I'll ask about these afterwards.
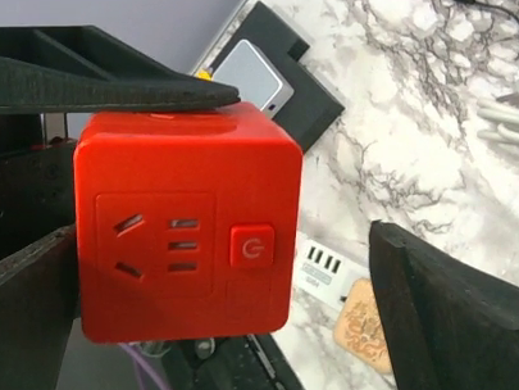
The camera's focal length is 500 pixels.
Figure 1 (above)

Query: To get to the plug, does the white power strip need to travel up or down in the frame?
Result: up
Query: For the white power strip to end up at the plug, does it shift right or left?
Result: left
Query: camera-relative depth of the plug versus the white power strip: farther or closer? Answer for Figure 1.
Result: closer
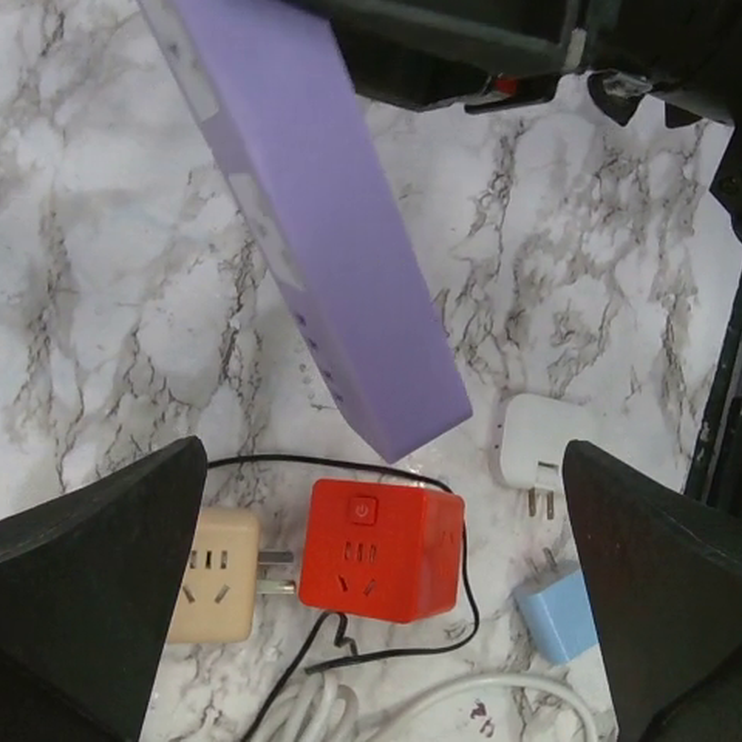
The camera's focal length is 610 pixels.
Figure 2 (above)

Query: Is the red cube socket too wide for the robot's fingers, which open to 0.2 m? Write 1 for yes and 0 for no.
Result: 0
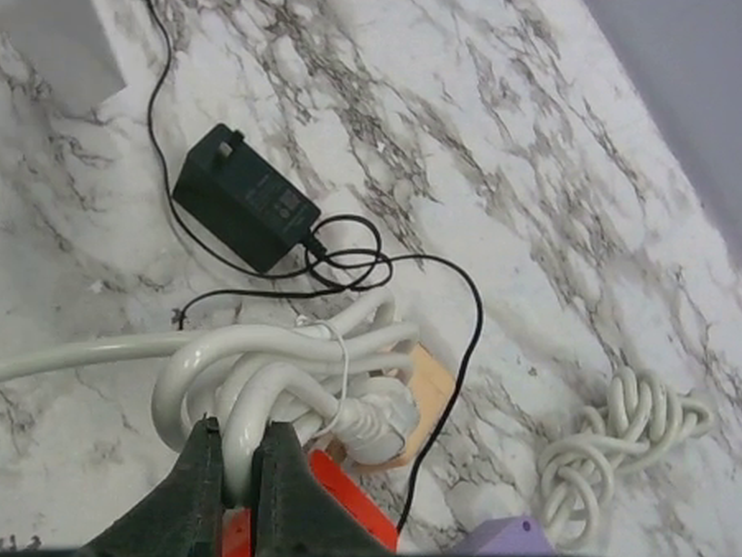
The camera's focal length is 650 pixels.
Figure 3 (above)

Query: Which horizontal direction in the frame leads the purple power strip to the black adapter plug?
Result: left
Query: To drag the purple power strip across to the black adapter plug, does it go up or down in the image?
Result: up
